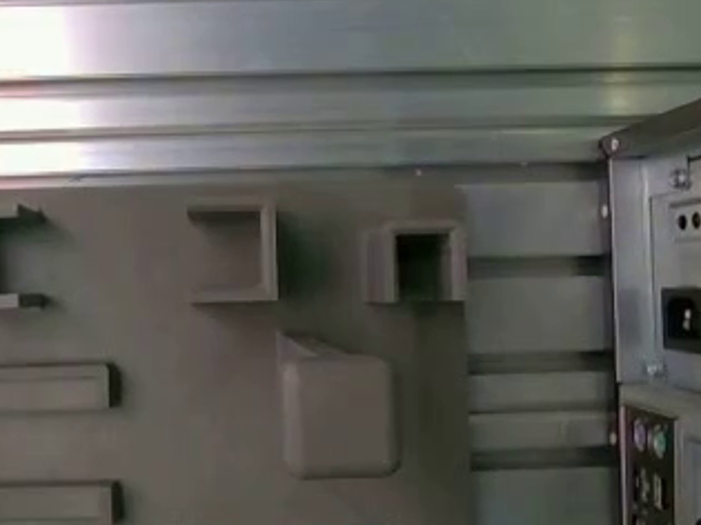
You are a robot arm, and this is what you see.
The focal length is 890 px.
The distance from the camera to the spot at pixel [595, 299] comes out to 38.3 centimetres.
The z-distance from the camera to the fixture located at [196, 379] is 35.2 centimetres.
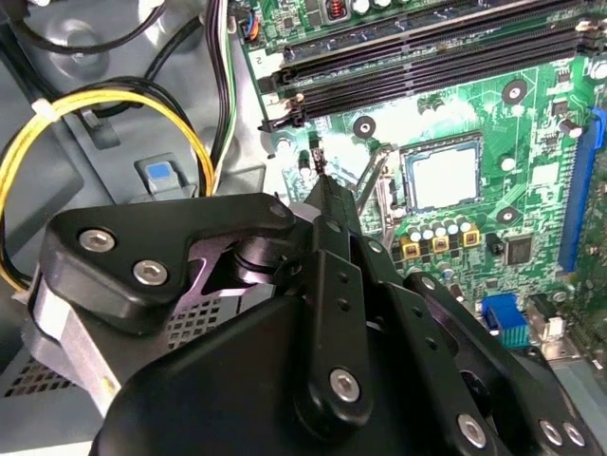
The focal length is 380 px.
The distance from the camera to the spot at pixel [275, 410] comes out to 6.2 centimetres.
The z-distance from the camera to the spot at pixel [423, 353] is 8.1 centimetres.
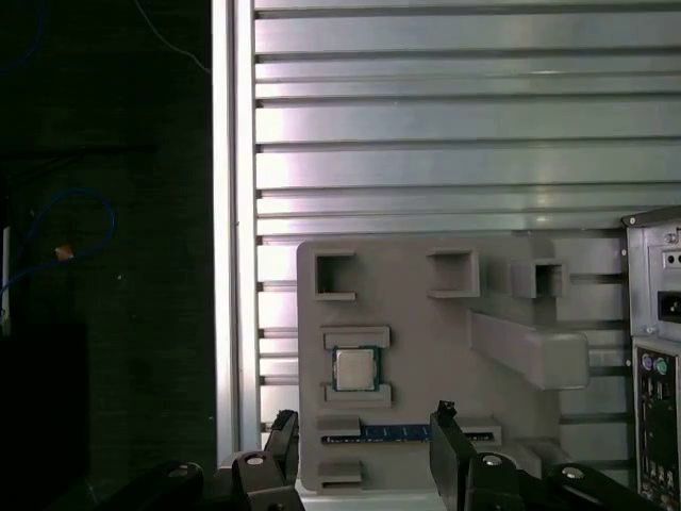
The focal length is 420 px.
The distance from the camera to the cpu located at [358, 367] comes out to 34.1 centimetres.
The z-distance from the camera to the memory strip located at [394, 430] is 34.3 centimetres.
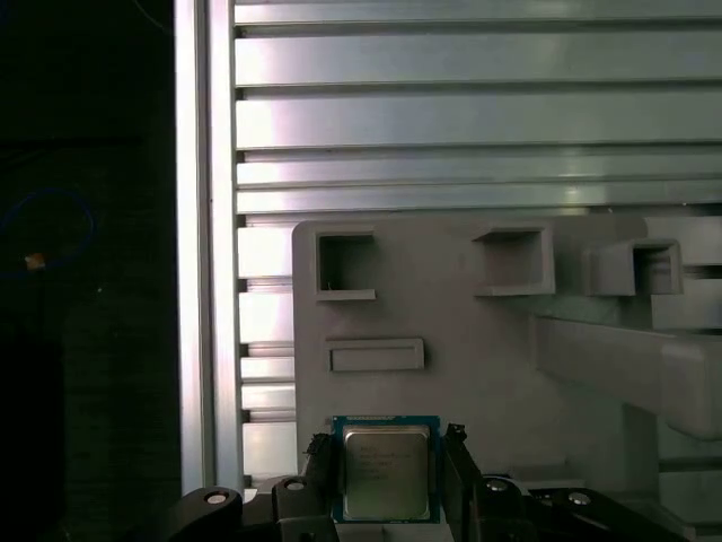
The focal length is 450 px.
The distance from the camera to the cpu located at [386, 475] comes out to 15.1 centimetres.
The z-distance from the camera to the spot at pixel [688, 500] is 27.7 centimetres.
